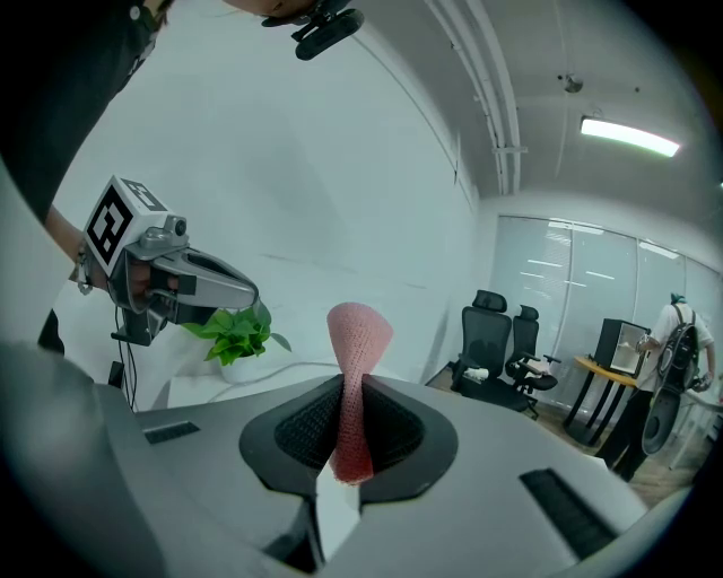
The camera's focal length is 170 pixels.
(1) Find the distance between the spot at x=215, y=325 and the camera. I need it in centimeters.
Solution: 27.2 centimeters
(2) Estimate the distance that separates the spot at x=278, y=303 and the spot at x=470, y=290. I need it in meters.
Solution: 2.545 meters
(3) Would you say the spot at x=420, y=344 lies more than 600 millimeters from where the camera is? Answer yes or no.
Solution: yes
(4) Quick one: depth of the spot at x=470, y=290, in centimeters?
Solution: 223.0 centimeters
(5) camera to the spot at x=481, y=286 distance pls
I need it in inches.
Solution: 83.8 inches
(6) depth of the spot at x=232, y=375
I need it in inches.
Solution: 12.3 inches
